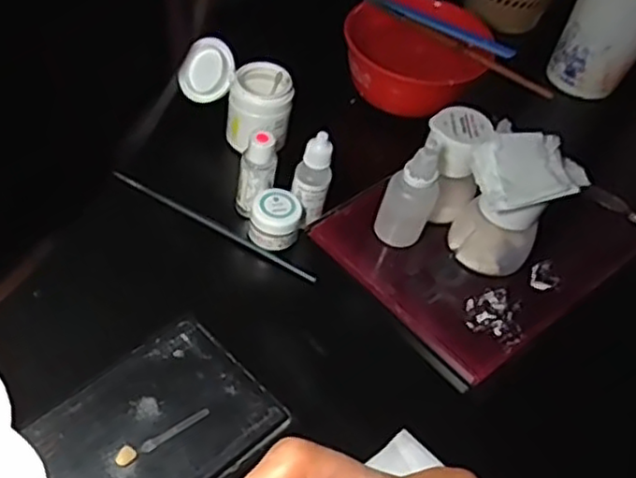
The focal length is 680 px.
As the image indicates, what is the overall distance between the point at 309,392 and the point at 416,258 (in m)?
0.130

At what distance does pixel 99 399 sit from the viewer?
1.130 ft

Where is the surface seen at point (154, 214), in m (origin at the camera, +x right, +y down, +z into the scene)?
(-0.109, -0.016, 0.450)

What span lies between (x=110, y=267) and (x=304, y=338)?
129mm

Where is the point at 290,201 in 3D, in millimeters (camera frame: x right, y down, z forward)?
(-19, -22, 447)

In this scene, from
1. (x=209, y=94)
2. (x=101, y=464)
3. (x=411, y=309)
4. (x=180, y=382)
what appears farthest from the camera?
(x=209, y=94)

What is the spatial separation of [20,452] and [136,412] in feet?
0.205

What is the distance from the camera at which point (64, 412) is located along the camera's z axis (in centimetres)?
33.5

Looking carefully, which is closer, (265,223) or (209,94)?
(265,223)

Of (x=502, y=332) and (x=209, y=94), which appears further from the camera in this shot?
(x=209, y=94)

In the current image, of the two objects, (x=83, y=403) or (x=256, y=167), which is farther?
(x=256, y=167)

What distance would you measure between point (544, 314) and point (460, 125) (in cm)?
12.9

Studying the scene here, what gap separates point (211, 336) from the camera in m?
0.393

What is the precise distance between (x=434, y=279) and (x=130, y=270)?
19.5 centimetres

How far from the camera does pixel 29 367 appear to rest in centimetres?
36.2

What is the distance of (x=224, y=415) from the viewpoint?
35.2 centimetres

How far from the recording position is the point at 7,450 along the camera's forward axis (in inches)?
12.05

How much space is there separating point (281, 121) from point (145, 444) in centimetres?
25.3

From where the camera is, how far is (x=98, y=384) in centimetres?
35.1

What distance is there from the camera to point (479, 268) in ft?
1.503

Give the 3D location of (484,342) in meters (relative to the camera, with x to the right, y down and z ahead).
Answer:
(0.097, 0.064, 0.425)

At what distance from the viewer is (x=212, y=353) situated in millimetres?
379

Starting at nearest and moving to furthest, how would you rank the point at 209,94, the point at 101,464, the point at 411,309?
the point at 101,464 → the point at 411,309 → the point at 209,94
